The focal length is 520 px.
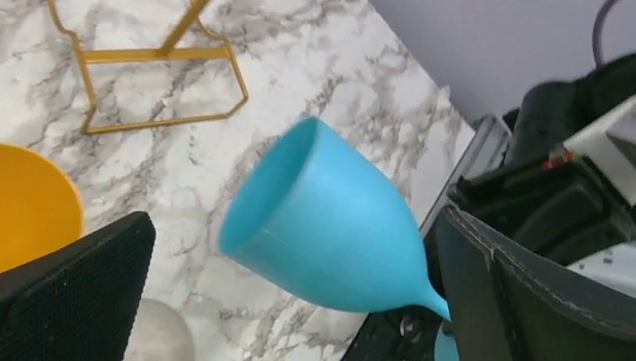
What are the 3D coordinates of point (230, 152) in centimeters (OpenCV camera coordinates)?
(-9.1, -2.9, 53.8)

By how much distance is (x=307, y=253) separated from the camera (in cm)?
23.6

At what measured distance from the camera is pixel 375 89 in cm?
69.7

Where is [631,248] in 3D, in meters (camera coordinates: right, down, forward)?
(0.309, 0.067, 0.510)

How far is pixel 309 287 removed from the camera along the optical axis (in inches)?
9.73

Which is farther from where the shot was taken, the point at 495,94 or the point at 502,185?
the point at 495,94

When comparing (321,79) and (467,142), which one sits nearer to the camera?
(321,79)

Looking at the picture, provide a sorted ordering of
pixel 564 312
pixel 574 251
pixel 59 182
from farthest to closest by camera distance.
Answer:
1. pixel 574 251
2. pixel 59 182
3. pixel 564 312

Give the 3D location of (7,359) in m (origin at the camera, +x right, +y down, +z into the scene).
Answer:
(-0.047, 0.027, 0.080)

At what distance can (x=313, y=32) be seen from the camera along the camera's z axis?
0.663 m

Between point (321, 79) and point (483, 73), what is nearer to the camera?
point (321, 79)

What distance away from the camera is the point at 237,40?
0.590m

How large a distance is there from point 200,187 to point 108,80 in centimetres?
13.3

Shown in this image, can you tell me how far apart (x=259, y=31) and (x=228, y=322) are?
1.092 feet

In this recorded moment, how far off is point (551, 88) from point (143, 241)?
0.346m

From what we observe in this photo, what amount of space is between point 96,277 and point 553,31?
0.723m

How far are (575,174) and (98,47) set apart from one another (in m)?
0.425

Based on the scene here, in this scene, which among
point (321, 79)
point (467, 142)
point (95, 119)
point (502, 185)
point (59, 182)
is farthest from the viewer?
point (467, 142)

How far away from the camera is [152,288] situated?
0.452m

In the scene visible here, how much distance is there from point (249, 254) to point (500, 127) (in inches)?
27.06

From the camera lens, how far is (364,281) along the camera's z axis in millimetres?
250

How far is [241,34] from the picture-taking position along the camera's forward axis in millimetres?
595

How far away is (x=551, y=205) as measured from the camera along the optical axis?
0.305 m
